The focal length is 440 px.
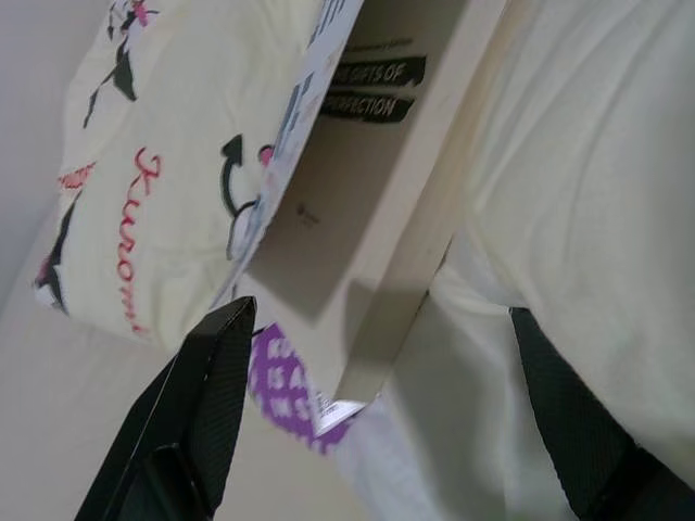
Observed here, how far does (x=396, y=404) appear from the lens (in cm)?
14.8

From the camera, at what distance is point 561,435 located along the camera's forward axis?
0.267 feet

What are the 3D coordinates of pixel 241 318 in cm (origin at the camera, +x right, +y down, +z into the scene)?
(-2.4, 1.5, 10.0)

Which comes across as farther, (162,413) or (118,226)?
(118,226)

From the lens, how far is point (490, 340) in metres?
0.123

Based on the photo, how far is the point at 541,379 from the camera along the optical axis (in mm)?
82

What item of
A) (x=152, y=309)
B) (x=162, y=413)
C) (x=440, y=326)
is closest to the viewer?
(x=162, y=413)

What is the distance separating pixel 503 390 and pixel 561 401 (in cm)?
3.9

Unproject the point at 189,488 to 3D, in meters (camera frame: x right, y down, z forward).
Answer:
(-0.025, 0.038, 0.071)

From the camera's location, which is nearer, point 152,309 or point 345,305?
point 345,305

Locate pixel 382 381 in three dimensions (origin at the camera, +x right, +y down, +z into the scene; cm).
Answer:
(1.2, 4.5, 15.5)

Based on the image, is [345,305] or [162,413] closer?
[162,413]

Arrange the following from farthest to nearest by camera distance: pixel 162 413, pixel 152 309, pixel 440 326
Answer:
pixel 152 309
pixel 440 326
pixel 162 413

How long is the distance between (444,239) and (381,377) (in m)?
0.053

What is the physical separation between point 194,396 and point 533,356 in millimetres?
61

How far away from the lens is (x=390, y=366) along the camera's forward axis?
6.07 inches

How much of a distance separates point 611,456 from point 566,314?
24 millimetres

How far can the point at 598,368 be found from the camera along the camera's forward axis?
77 mm

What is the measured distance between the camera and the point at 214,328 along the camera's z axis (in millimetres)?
91

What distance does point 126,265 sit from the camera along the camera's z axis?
12.78 inches

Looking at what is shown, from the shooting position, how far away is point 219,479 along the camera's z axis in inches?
3.19

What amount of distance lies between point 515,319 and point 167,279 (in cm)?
26.0
